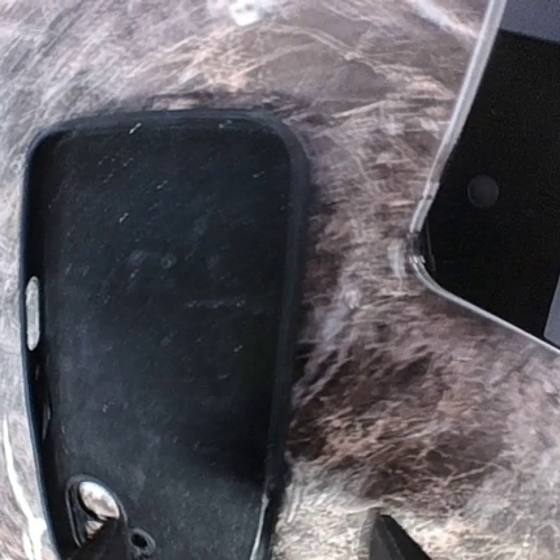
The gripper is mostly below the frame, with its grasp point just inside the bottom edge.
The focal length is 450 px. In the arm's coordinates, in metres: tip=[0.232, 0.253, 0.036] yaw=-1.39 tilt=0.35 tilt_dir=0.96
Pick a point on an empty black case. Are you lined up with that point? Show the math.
Empty black case: pixel (168, 339)
Going straight down, the gripper lands at: (267, 495)
Offset right in the image ~ -0.026 m
Offset up in the image ~ 0.042 m
Image right, in the arm's axes = (cos(yaw), sin(yaw)) = (cos(-1.39), sin(-1.39)) = (0.180, -0.984)
Image up, in the arm's axes = (-sin(yaw), cos(yaw)) = (0.984, 0.180)
Move = offset right * image right + offset up * image up = -0.026 * (0.180, -0.984) + 0.042 * (0.984, 0.180) = (0.037, 0.033) m
Goal = tip + move = (0.232, 0.253) + (0.037, 0.033) = (0.269, 0.286) m
Distance to move = sqrt(0.037**2 + 0.033**2) = 0.050 m
Lined up (within 0.02 m)? 0.050 >= 0.02, so no
